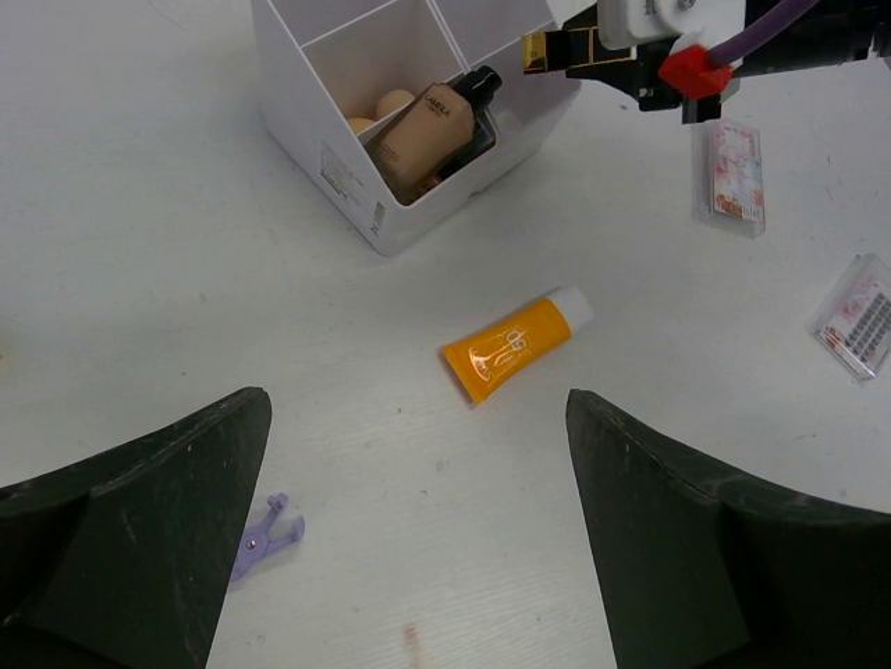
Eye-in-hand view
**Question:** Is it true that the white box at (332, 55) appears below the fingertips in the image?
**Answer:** no

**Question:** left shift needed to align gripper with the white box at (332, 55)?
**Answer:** yes

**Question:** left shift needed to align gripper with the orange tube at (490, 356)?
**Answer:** no

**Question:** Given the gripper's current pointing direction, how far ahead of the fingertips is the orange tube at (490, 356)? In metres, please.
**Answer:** 0.148 m

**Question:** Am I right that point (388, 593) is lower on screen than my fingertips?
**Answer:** yes

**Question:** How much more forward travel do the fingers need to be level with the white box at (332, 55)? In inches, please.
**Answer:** 10.0 in

